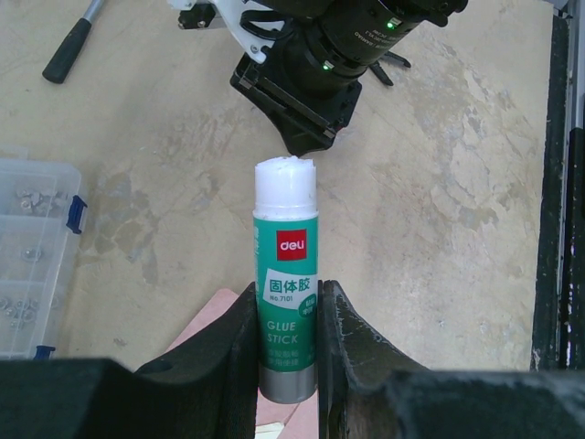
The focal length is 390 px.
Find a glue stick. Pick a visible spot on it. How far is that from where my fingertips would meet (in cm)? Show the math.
Where the fingertips would meet: pixel (297, 287), depth ≈ 14.8 cm
Glue stick: pixel (287, 205), depth ≈ 11.0 cm
Ahead = object depth − fingertip depth = 11.0 − 14.8 = -3.8 cm
Right of the fingertips ≈ -0.1 cm
Down from the fingertips ≈ -2.9 cm
Straight-line distance = √(ahead² + right² + down²) = √((-3.8)² + (-0.1)² + (-2.9)²) = 4.8 cm
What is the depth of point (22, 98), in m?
0.39
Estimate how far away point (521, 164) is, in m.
0.47
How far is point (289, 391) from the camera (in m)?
0.12
